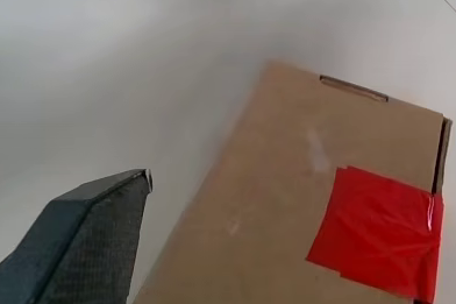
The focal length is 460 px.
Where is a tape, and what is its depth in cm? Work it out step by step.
Pixel: (377, 231)
Edges: (324, 214), (438, 251)
Size in the image = √((438 - 324)² + (251 - 214)²) = 120 px
Physical size ≈ 4.3 cm
Depth = focal length · physical size / size in the image = 460 · 4.3 / 120 = 16.5 cm
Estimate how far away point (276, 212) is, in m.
0.17
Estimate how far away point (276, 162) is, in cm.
18.4
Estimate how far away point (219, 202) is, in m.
0.17
